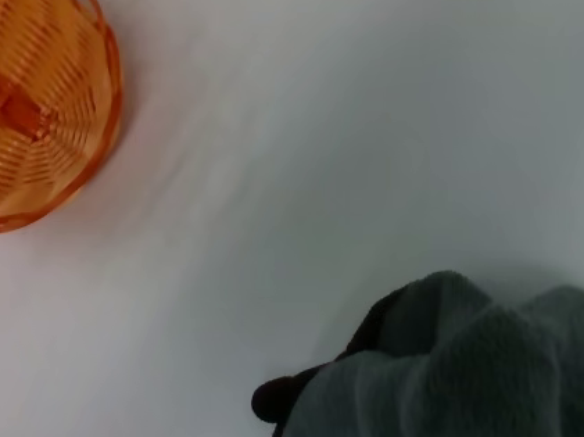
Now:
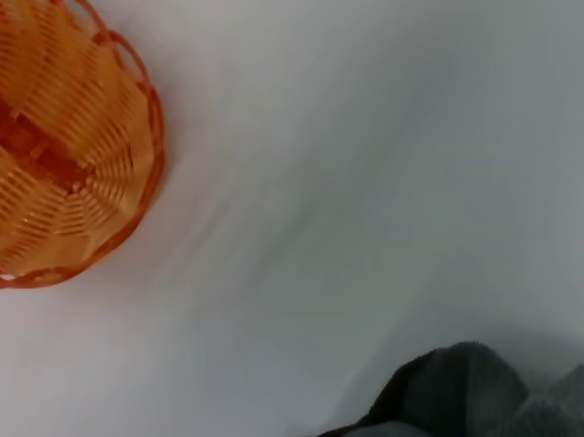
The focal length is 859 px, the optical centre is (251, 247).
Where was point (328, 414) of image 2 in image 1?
[305, 353]
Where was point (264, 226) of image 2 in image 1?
[232, 168]
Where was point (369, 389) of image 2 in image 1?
[346, 325]
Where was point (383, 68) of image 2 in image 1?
out of view
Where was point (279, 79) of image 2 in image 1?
[240, 16]
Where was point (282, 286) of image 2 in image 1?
[253, 227]
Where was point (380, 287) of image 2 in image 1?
[352, 223]
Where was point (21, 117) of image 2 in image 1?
out of view
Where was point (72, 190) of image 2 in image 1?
[37, 137]
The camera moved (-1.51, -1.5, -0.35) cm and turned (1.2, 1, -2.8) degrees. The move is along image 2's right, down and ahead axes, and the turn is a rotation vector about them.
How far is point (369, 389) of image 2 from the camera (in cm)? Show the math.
In image 1: (346, 325)
Lens distortion: small
Corrected for the turn = (346, 325) rotated by (-1.2, -1, 2.8) degrees = (327, 347)
Shift in x = 327 − 369 = -42 px
Pixels from centre = 327 − 251 = 76 px
Depth = (focal length × move right − pixels from centre × move ahead) / shift = (859 × (-1.51) − 76 × (-0.35)) / (-42) = (-1297.09 − (-26.6)) / (-42) = -1270.49 / (-42) = 30.2 cm
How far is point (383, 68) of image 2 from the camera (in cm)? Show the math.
In image 1: out of view, so can't triangulate
Estimated depth ≈ 30.2 cm
